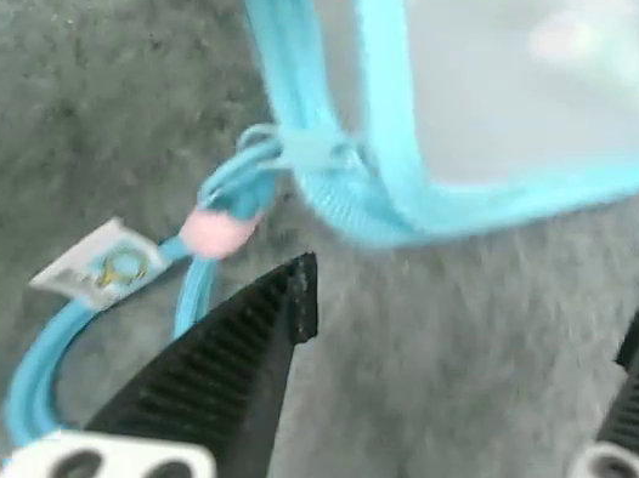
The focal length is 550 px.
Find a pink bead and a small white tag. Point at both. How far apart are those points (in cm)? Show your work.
Pink bead: at (210, 234), depth ≈ 17.0 cm
Small white tag: at (116, 260), depth ≈ 18.1 cm
Gap across the image ≈ 3.5 cm
Depth gap = 18.1 - 17.0 = 1.1 cm
Straight-line distance = √(gap across the image² + depth gap²) = √(3.5² + 1.1²) = 3.7 cm
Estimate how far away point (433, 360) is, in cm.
22.0
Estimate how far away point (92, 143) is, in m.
0.18
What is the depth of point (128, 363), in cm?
18.1
